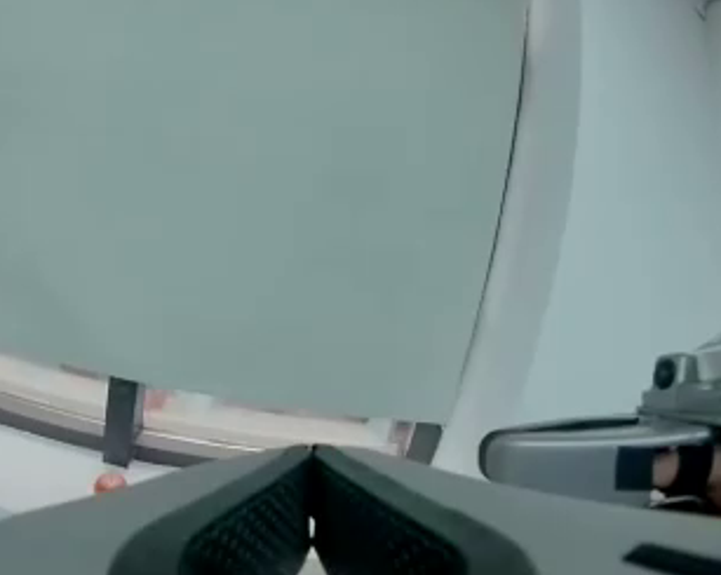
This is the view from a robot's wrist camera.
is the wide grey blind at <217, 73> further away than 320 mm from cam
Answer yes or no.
yes
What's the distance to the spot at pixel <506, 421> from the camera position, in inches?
Roughly 35.7 in.
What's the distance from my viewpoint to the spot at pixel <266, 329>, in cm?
It's about 84.2 cm away.
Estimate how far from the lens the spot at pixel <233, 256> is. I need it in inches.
Looks like 31.3 in.
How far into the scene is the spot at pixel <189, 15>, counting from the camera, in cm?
About 68.1 cm from the camera.
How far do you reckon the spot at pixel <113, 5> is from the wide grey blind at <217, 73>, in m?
Roughly 0.351 m in a straight line.
